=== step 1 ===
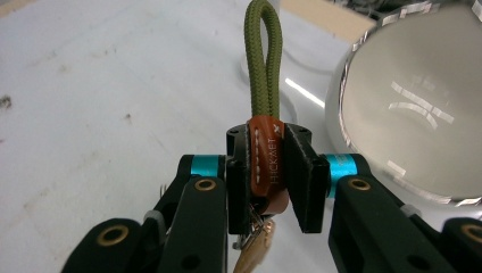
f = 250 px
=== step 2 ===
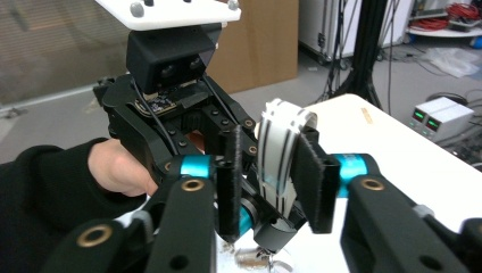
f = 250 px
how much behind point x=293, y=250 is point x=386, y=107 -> Point x=386, y=107 is 128.2 cm farther back.
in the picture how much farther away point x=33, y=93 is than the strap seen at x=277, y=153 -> About 197.6 cm.
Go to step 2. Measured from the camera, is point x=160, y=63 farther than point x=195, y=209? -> Yes
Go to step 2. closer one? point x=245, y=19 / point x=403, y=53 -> Pretty sure it's point x=245, y=19.
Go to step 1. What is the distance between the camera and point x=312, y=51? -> Looks like 29.4 cm.
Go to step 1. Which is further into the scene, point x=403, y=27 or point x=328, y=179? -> Point x=403, y=27 lies farther out.
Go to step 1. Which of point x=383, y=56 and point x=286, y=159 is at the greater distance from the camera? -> Point x=383, y=56, by depth.
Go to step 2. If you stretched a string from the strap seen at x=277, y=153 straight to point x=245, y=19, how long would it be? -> Straight line: 167.9 cm.
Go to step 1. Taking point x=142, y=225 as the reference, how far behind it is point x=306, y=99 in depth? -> 18.3 cm behind.
